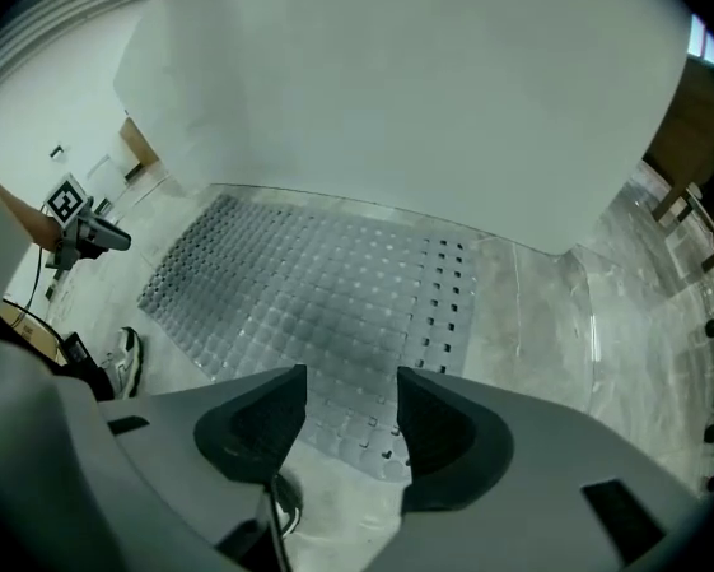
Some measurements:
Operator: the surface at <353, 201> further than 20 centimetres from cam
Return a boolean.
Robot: true
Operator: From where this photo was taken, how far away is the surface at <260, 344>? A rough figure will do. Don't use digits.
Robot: twenty-five centimetres
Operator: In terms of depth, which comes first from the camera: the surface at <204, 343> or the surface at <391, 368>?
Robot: the surface at <391, 368>
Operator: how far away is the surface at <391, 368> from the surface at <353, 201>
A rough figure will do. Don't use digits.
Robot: thirty-one centimetres
